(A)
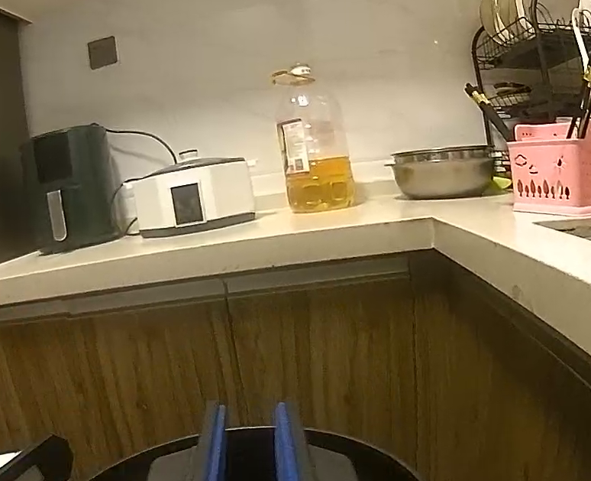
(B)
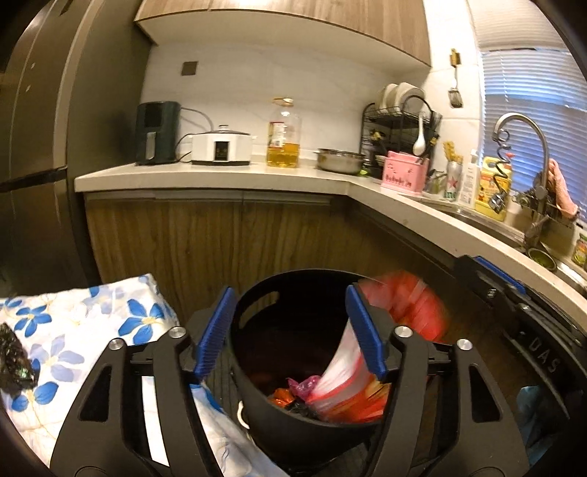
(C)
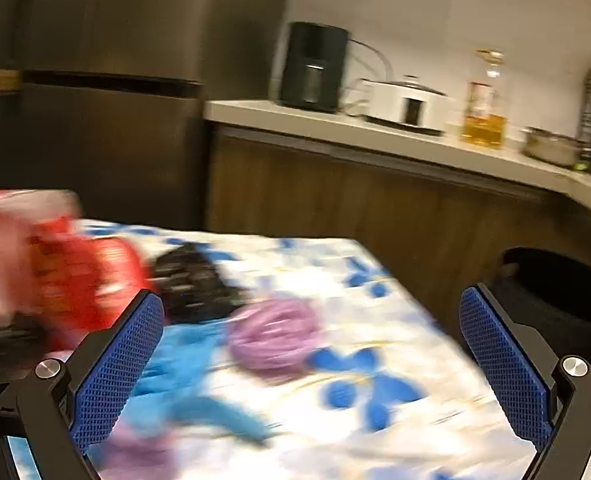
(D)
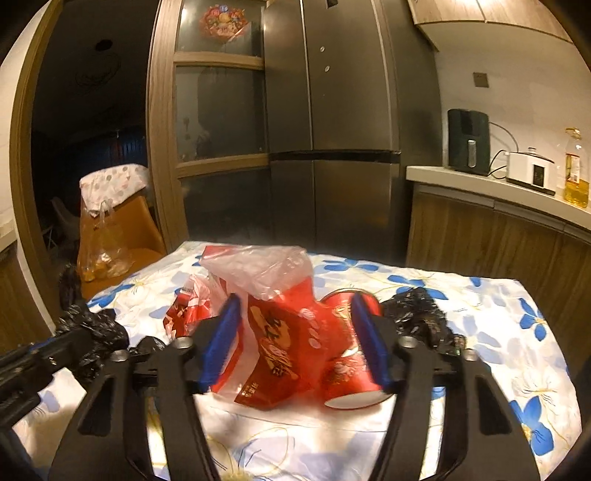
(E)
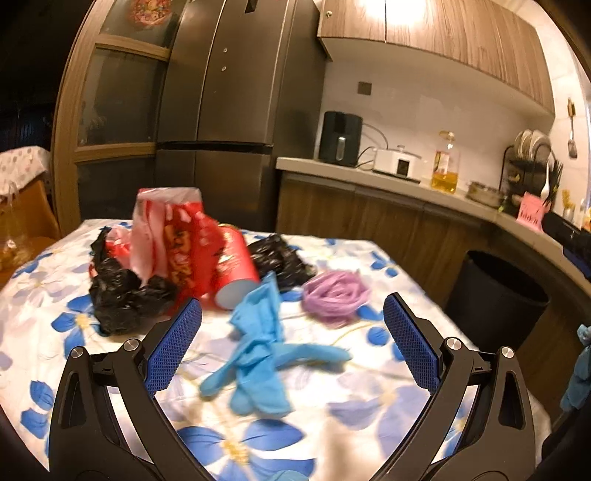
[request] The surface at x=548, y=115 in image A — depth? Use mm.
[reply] 893 mm
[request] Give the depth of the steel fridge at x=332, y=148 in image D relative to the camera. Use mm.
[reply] 812 mm
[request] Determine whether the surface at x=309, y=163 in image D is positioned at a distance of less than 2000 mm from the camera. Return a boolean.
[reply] true
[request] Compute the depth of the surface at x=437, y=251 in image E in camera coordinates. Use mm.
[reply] 803 mm
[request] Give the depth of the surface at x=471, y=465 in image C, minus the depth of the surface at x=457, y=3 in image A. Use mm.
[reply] -976 mm
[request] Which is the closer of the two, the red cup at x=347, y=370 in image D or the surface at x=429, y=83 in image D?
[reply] the red cup at x=347, y=370 in image D
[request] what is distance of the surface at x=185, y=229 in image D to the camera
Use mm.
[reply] 1030 mm
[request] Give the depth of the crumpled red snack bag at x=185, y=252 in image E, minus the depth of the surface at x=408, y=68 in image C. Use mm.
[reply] -1050 mm
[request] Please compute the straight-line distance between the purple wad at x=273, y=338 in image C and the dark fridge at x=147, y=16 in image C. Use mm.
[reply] 843 mm
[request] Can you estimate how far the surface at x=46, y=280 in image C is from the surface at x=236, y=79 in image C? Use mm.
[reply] 970 mm
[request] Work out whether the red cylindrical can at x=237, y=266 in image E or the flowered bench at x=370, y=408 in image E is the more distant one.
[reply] the red cylindrical can
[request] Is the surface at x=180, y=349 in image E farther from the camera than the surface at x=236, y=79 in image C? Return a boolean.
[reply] false
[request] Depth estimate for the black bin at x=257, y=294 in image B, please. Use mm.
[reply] 260 mm
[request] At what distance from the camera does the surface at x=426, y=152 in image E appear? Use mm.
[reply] 1148 mm
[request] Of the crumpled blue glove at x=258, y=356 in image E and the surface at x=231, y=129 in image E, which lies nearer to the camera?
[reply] the crumpled blue glove at x=258, y=356 in image E
